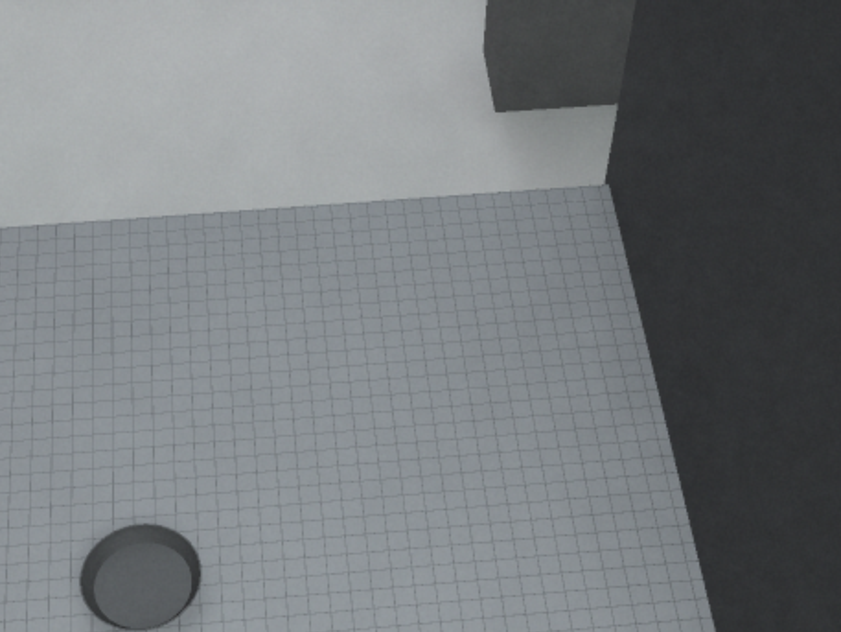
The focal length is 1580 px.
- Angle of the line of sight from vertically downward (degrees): 38
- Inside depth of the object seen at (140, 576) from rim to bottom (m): 0.012
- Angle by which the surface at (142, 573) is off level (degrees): 0
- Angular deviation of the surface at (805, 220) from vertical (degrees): 0
